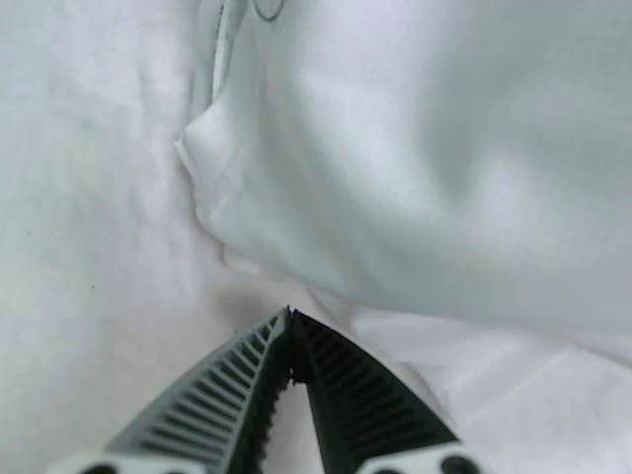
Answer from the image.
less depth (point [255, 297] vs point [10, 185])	Point [255, 297].
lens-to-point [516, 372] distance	5.1 inches.
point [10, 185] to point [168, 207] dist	2.7 inches.
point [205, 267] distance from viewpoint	6.2 inches.
